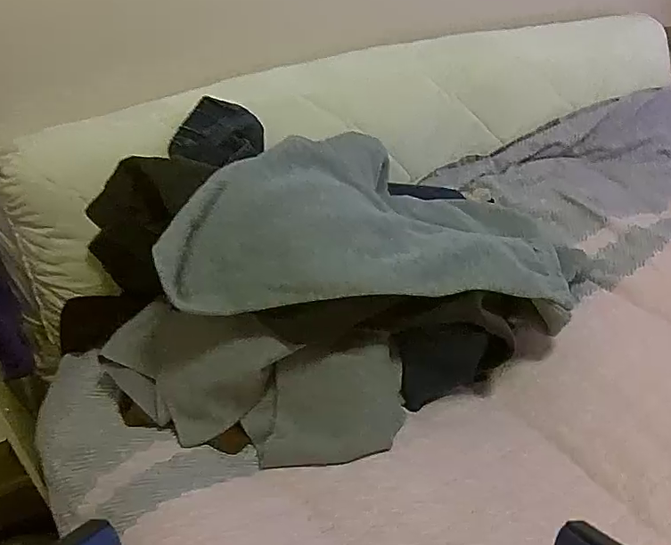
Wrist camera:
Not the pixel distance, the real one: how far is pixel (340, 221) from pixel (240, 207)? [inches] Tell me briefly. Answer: Measured in 3D, the distance from pixel (340, 221) to pixel (240, 207) is 4.2 in.
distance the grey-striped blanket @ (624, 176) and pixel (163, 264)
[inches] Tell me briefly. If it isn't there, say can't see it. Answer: The actual distance between the grey-striped blanket @ (624, 176) and pixel (163, 264) is close to 34.2 in.
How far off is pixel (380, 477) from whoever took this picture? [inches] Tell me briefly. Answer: The camera is separated from pixel (380, 477) by 26.1 in.
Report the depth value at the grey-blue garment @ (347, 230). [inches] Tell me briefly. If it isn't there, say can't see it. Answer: The grey-blue garment @ (347, 230) is at a depth of 27.1 in.
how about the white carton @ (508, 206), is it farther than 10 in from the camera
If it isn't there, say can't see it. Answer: can't see it
